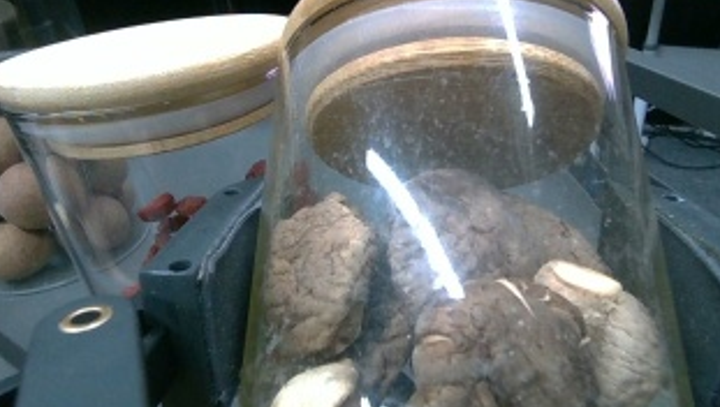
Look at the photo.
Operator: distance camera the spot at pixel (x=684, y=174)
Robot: 152.2 cm.
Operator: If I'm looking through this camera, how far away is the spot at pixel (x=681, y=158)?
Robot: 160.1 cm.
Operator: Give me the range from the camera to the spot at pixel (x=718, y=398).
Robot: 6.9 cm.
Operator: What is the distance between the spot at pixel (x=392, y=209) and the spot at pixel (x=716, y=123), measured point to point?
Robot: 12.8 cm.
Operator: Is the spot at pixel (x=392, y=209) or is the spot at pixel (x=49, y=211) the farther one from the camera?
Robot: The spot at pixel (x=49, y=211).
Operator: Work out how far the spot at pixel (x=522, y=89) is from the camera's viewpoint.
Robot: 6.8 cm.
